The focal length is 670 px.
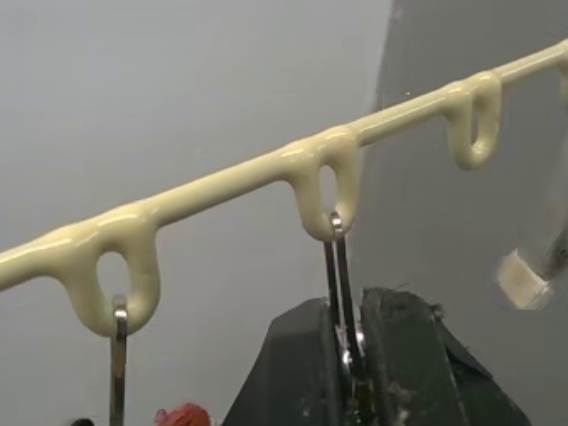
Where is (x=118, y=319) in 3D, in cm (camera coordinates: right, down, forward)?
(-2.7, 1.7, 10.7)

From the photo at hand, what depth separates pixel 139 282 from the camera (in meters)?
0.103

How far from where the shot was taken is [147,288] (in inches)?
4.18

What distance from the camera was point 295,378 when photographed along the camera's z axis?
0.079m

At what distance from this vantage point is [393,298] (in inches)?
3.76

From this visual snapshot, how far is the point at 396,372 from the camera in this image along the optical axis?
7.7 cm

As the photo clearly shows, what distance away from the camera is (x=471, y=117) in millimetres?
137

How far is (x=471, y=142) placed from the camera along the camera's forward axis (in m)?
0.143

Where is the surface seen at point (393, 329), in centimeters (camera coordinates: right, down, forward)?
(1.5, 1.5, 8.7)

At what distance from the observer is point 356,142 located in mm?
114

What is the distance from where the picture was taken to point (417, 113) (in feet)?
0.427
